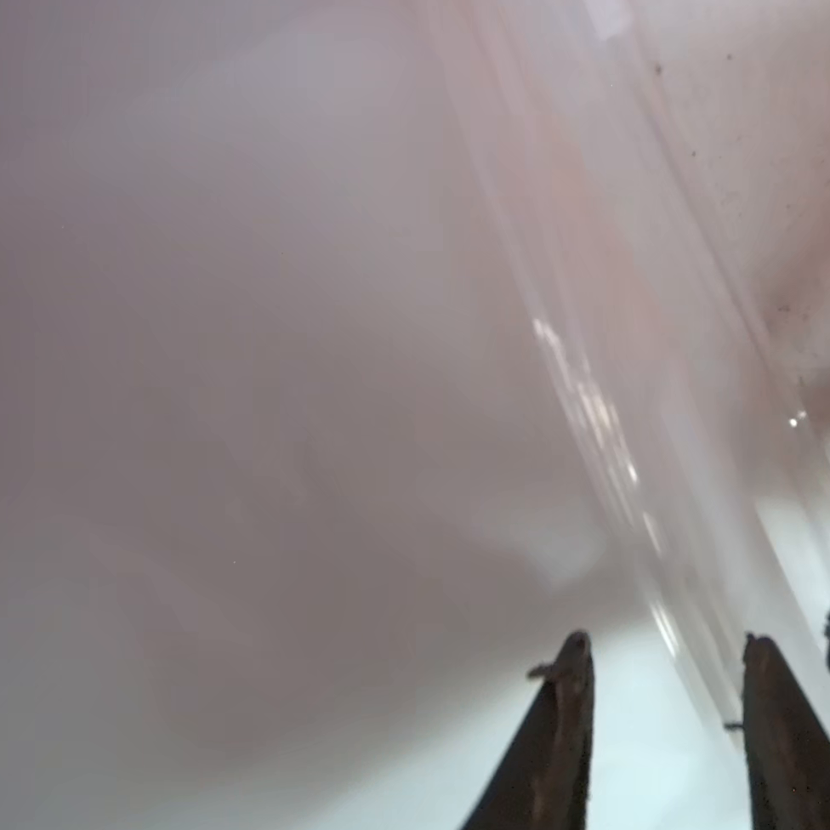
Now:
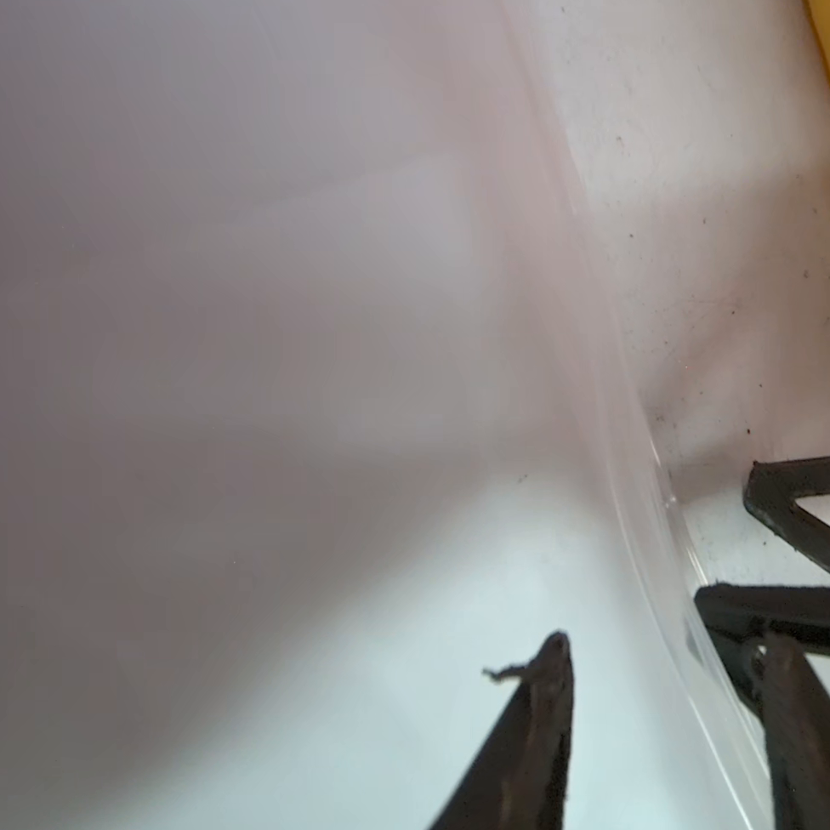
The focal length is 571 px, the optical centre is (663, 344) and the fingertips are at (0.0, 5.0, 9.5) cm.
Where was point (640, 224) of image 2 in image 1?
[743, 39]
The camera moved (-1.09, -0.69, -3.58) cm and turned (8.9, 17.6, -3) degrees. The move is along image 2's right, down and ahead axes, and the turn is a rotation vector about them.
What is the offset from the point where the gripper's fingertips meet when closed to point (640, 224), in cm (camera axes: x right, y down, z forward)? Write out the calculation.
Match in image 1: (743, 39)
Lens distortion: small
Corrected for the turn = (743, 39) rotated by (-8.9, -17.6, 3) degrees = (579, 145)
Shift in y = 145 − 224 = -79 px
Pixels from centre = 145 − 344 = -199 px
Depth = (focal length × move down − pixels from centre × move ahead) / shift = (571 × (-0.69) − (-199) × (-3.58)) / (-79) = (-393.99 − 712.42) / (-79) = -1106.41 / (-79) = 14.0 cm
Right of the camera ≈ -0.6 cm
Down from the camera ≈ -2.8 cm
Offset = (right, down, depth) − fingertips = (-0.6, -2.8, 14.0) − (0.0, 5.0, 9.5) = (-0.6, -7.8, 4.5) cm
Between the fingers? no
